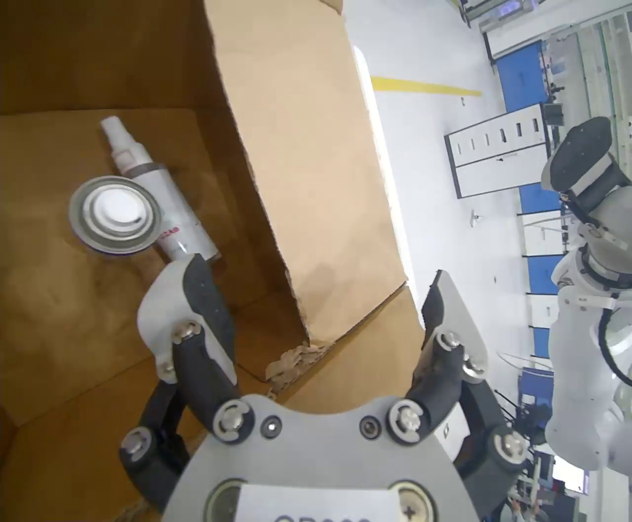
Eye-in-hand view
Point to a metal can. Don't guess: give "can't see it" if it isn't shown.
<116, 214>

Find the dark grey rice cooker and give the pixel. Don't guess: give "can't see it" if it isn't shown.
can't see it

Any idea how far the point at <461, 280> is from the point at <518, 151>?
135.2 centimetres

What's the spatial distance between the point at <197, 180> and the point at <459, 379>?
27.1 centimetres

